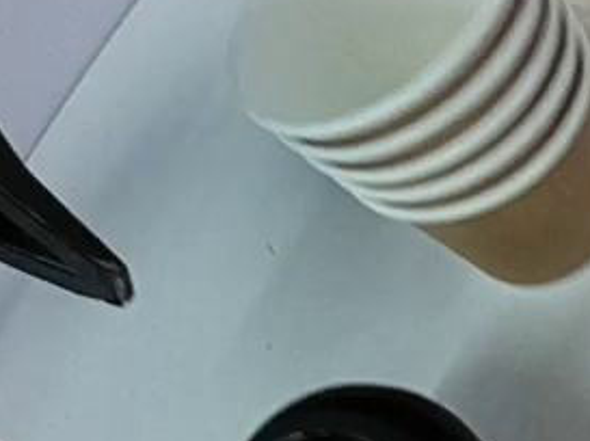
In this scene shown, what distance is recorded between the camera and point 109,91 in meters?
0.565

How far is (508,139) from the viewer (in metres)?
0.184

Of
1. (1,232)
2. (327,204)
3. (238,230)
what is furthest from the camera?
(238,230)

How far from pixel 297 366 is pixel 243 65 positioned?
0.166 m

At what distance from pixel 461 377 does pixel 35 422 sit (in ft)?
0.925

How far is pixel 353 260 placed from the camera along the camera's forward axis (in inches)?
13.29

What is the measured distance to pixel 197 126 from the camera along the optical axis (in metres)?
0.464

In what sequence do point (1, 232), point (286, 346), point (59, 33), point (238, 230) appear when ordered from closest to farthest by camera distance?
point (1, 232), point (286, 346), point (238, 230), point (59, 33)

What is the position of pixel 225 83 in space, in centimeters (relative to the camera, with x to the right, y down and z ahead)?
(-4.5, -8.8, 46.9)

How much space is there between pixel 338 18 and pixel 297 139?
0.037m

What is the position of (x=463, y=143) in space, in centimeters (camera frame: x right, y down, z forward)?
(4.1, -1.9, 17.9)

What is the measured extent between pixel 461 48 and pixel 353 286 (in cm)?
18.5

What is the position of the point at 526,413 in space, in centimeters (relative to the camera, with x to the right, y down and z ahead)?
(8.4, 7.0, 25.4)

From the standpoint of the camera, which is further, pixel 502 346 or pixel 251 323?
pixel 251 323

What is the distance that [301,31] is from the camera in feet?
0.661

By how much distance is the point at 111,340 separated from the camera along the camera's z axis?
420 mm

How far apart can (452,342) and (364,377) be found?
1.65 inches

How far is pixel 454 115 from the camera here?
0.169 meters

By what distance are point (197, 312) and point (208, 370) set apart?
0.036 meters

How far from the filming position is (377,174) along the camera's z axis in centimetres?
19.1

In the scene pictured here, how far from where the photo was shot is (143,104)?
52.2cm

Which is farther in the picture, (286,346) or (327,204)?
(327,204)

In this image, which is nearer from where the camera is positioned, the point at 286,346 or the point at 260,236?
the point at 286,346
